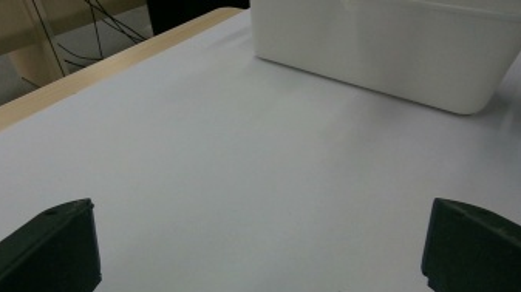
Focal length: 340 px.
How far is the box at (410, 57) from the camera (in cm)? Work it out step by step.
Real size ≈ 25.7 cm
Opposite edges: (257, 57), (517, 57)
Size in pixels = 517 − 257 = 260 px
Distance from the camera = focal length × real size ÷ size in pixels = 340 × 25.7 ÷ 260 = 33.6 cm
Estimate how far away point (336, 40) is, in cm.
34.6
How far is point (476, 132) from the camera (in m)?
0.308
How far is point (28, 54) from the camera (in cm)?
165.4
